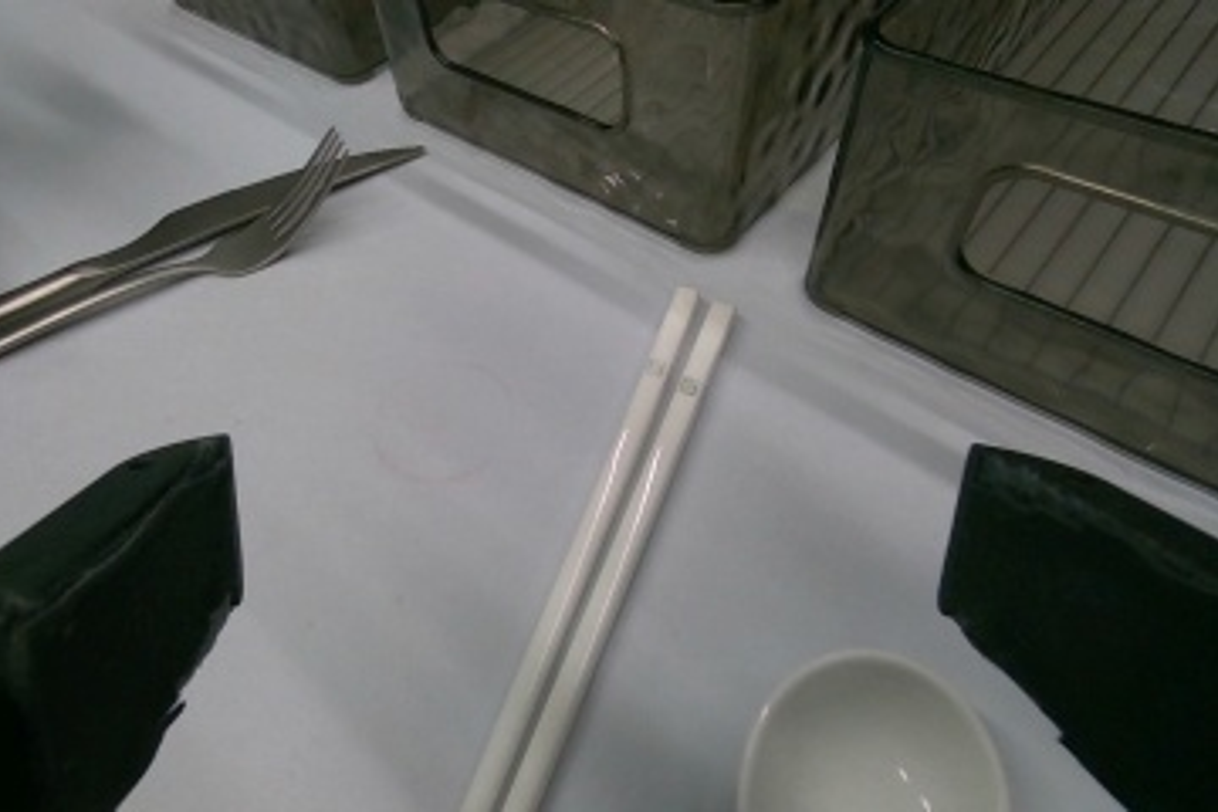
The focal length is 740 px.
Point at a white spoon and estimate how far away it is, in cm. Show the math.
Position in the image: (871, 739)
Endpoints: (749, 730), (986, 730)
Apparent size = 986 - 749 = 237 px
Physical size ≈ 4.0 cm
Distance from the camera = focal length * physical size / apparent size = 740 * 4.0 / 237 = 12.5 cm
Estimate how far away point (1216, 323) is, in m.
0.188
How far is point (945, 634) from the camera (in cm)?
15.4
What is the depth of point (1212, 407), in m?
0.152
